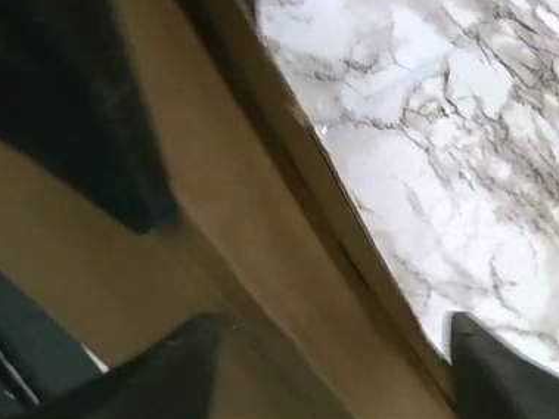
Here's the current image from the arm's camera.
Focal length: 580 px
Query: how far apart the surface at <515, 176> and the surface at <421, 402>
Result: Around 19.2 centimetres.
Query: For this image, determine the depth of the surface at <151, 70>.
Result: Around 11.4 centimetres.
Query: What's the camera's distance to the surface at <515, 176>?
Result: Around 31.6 centimetres.
Query: camera-to-surface at <421, 402> minus camera-to-surface at <329, 266>?
Result: Around 2.5 centimetres.
Query: What distance is the surface at <117, 410> from the camera at?
Result: Around 8.8 centimetres.
Query: Out of the surface at <210, 137> and the surface at <0, 205>, which one is the farther away?
Result: The surface at <0, 205>.
Query: What's the length of the vector from the surface at <210, 137> to the surface at <0, 205>?
Result: Around 7.6 centimetres.
